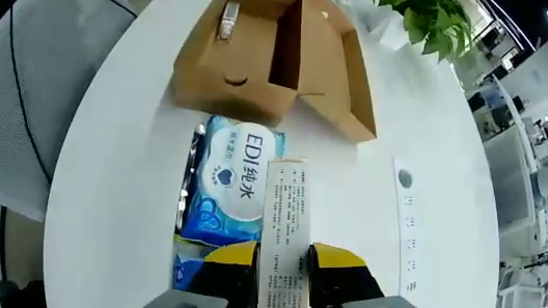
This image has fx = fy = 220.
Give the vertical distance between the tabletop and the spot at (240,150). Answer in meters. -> around 0.067 m
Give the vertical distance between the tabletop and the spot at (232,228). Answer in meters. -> around 0.061 m
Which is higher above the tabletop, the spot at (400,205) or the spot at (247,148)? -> the spot at (247,148)
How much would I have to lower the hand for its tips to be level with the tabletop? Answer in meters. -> around 0.150 m
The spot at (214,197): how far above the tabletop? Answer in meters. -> around 0.070 m
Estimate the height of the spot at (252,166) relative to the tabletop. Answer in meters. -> around 0.067 m
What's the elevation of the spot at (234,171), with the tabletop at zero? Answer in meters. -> around 0.070 m
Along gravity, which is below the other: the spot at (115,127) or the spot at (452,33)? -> the spot at (115,127)
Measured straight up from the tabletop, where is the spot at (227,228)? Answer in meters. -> around 0.060 m
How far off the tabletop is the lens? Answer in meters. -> around 0.278 m
